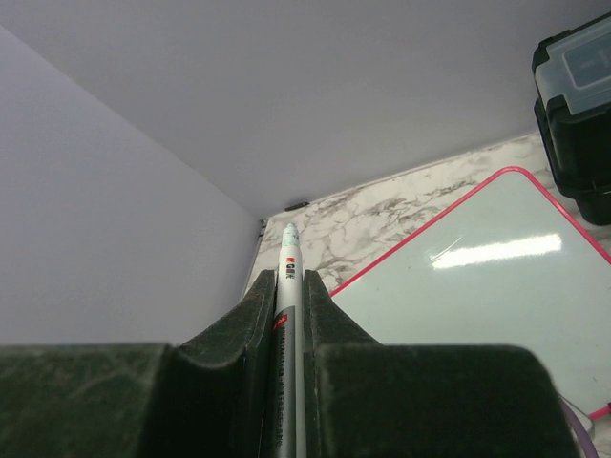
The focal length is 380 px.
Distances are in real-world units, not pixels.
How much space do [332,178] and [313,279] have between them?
2.641 feet

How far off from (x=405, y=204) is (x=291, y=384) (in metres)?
0.726

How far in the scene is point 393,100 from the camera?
693mm

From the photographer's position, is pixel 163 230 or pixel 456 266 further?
pixel 163 230

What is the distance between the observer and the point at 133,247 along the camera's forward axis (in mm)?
827

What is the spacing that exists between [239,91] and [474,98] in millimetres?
444

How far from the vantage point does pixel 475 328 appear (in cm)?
46.3

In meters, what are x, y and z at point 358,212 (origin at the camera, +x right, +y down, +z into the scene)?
(0.116, -0.043, 0.865)

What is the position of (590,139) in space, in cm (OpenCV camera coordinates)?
(31.4, -10.1, 41.1)

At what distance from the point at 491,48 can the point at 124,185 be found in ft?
2.526

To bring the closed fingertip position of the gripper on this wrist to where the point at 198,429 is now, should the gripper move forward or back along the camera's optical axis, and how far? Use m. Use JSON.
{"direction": "back", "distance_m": 0.101}

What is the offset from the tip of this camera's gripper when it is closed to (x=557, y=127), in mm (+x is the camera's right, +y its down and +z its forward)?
(292, -139, 276)

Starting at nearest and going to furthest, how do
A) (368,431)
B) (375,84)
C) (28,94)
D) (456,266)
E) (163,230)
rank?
(368,431), (456,266), (375,84), (28,94), (163,230)

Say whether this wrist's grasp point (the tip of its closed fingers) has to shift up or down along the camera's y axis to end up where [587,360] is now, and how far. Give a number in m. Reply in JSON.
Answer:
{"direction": "down", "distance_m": 0.126}

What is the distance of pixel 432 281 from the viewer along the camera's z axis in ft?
1.660

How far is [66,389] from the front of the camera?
0.109 ft

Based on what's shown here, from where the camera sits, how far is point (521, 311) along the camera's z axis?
0.453 meters

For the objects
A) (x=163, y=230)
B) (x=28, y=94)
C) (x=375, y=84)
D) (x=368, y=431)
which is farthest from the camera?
(x=163, y=230)

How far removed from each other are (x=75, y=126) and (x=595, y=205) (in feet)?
3.060

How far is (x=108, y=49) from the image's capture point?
723 mm

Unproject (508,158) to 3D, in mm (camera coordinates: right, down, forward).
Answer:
(369, -133, 685)

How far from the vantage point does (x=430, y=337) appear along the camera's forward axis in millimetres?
479

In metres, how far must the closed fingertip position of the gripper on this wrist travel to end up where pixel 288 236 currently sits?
0.025

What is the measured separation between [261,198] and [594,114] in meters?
0.796

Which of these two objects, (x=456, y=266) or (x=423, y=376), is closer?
(x=423, y=376)

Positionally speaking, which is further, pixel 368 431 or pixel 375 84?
pixel 375 84

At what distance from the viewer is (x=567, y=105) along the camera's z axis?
418mm
